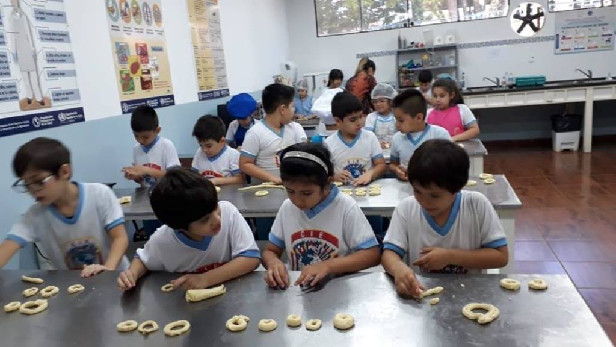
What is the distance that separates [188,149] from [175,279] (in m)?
3.21

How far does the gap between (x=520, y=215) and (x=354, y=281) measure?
3.27 meters

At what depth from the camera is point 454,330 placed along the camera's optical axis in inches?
40.9

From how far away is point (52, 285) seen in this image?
1.53 m

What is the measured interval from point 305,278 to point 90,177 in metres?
2.34

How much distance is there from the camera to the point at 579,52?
7.02 metres

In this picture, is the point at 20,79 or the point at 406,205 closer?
the point at 406,205

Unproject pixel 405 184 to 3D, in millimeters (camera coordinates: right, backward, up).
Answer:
(572, -2586, -62)

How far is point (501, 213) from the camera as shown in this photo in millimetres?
2070

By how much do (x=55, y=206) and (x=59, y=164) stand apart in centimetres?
21

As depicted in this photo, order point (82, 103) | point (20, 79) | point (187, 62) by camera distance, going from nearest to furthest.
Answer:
point (20, 79), point (82, 103), point (187, 62)

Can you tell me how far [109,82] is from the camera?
339 centimetres

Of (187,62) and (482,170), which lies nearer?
(482,170)

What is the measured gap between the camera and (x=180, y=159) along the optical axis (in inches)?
157

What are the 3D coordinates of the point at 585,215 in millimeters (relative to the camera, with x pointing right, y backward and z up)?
(2464, -3908, -377)

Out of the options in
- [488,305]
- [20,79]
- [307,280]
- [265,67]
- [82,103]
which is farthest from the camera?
[265,67]

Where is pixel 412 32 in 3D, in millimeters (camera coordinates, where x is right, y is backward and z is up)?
(1804, -7551, 2425)

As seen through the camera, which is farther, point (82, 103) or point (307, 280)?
point (82, 103)

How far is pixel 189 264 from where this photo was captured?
157 cm

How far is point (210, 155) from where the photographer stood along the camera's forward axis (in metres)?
3.09

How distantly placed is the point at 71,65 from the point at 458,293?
2.95 m

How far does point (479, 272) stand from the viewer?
1513 millimetres

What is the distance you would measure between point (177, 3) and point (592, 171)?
517 centimetres
